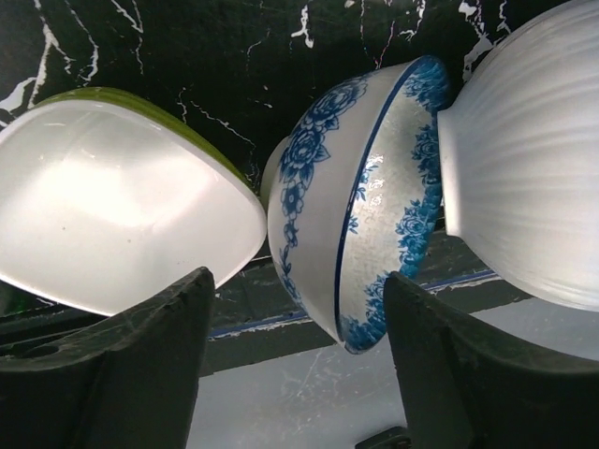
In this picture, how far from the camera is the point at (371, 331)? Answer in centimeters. Depth: 17.6 centimeters.
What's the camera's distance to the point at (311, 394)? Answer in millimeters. That's 418 millimeters.
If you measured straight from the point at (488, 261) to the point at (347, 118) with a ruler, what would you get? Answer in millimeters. It's about 79 millimeters.
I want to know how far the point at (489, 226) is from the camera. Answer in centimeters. The camera is 14.0 centimeters from the point at (489, 226).
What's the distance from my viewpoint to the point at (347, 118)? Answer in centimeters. The depth is 12.7 centimeters.
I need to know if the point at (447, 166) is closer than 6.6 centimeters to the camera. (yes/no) no
